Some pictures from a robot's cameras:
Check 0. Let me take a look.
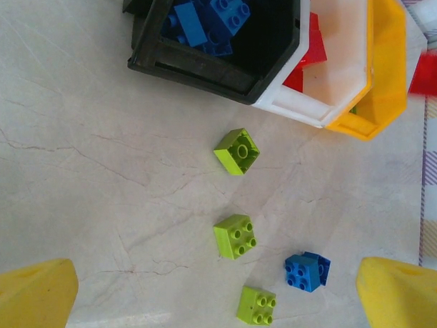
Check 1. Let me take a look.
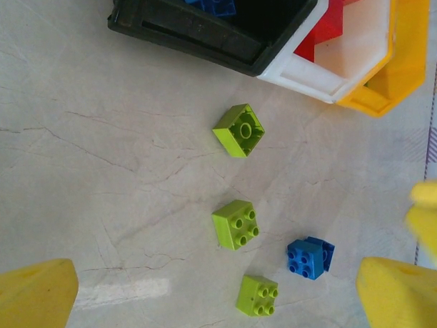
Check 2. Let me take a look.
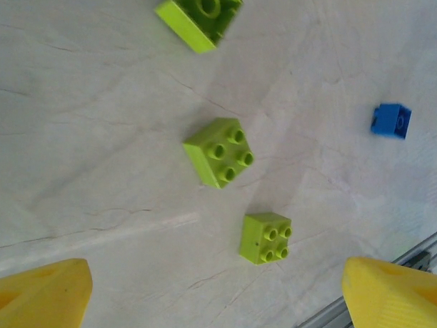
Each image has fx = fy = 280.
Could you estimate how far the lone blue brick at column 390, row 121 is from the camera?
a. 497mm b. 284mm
b
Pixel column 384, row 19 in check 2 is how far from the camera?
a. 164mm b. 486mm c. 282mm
c
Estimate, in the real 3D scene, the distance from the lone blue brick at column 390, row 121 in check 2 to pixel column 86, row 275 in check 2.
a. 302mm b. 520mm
a
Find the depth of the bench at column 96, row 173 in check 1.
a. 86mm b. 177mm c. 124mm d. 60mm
b
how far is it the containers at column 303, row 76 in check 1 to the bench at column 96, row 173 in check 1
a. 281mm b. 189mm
b
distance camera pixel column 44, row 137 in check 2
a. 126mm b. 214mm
a
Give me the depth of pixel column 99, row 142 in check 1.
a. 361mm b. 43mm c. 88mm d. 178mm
d
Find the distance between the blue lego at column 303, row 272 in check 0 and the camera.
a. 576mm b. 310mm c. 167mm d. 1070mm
b
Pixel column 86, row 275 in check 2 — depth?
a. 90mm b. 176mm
a
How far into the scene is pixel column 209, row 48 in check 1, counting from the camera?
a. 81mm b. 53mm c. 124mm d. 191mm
d
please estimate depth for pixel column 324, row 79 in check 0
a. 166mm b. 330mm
b
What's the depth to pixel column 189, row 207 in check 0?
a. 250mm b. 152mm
a
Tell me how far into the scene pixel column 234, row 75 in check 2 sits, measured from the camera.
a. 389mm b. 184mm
b
